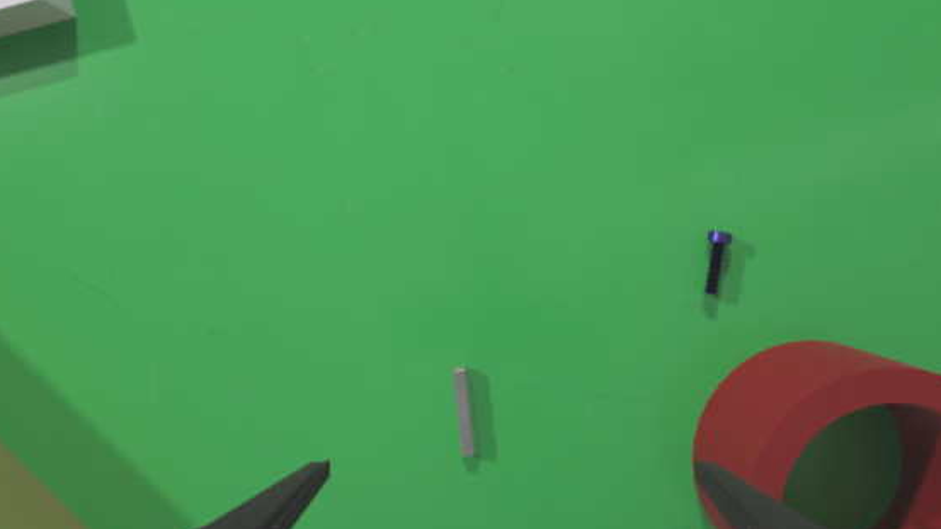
Prompt: how much do we shift the wrist sideways to center the fingers on the bolt
Response: Right 8 centimetres.

Prompt: Say the move that gets the fingers lined up with the point at column 426, row 89.
Response: Left 3 centimetres, up 12 centimetres.

Prompt: find the forward offset of the point at column 426, row 89 from the fingertips along the tool axis
Response: 7 centimetres.

Prompt: Please say distance from gripper finger tip until the driver bit.
Response: 7 centimetres.

Prompt: Give the vertical distance between the gripper's pointing direction and the bolt in the hand-mounted camera view.
Response: Up 5 centimetres.

Prompt: How far ahead along the tool axis is the bolt from the TCP?
Response: 7 centimetres.

